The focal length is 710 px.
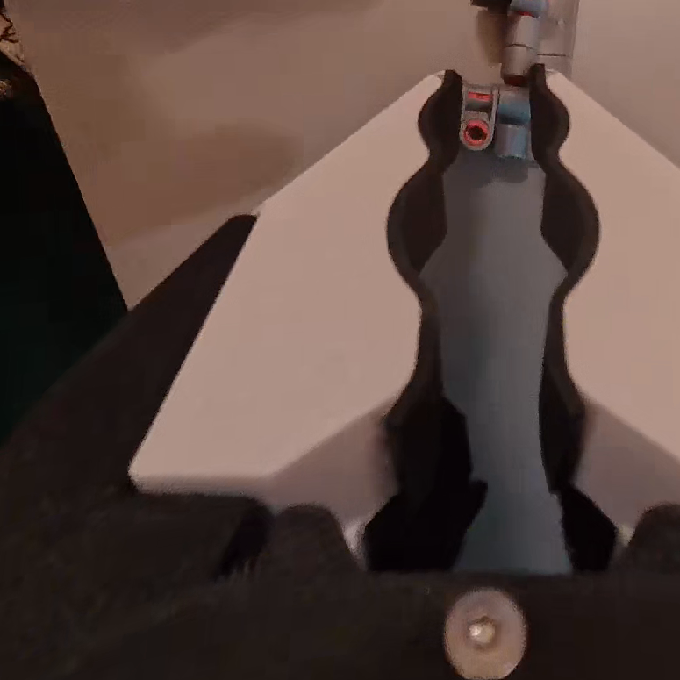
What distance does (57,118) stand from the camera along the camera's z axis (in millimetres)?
191

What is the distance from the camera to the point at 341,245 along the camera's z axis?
0.09 metres

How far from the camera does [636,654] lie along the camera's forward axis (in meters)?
0.05

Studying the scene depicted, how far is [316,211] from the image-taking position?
3.76 inches
